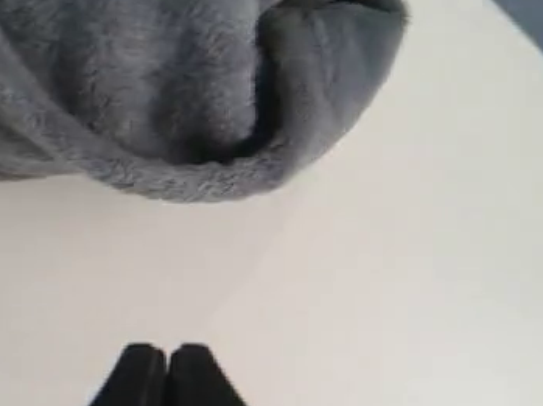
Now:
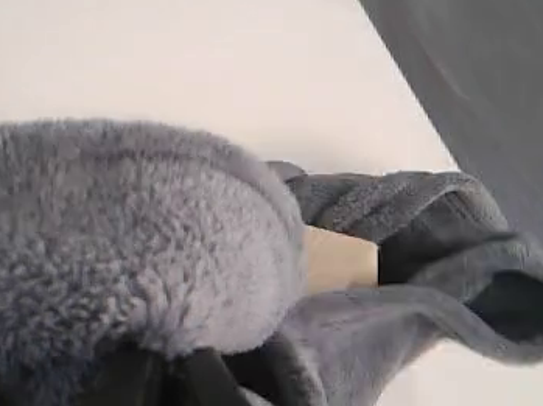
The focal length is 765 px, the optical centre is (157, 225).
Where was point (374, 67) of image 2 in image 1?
out of view
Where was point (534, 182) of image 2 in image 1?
out of view
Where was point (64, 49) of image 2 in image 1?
out of view
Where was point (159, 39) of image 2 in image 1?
out of view
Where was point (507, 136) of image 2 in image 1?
out of view
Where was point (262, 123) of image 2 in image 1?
out of view
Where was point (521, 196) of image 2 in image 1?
out of view
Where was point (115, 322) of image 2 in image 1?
moved
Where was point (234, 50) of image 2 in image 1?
out of view
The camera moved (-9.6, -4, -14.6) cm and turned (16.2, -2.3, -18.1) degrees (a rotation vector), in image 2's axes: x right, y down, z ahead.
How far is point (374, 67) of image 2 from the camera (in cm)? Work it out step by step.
Match in image 1: out of view, so can't triangulate
Depth by eye ~ 60.5 cm
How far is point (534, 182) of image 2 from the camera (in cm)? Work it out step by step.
Match in image 1: out of view, so can't triangulate
Depth by eye ~ 103.5 cm
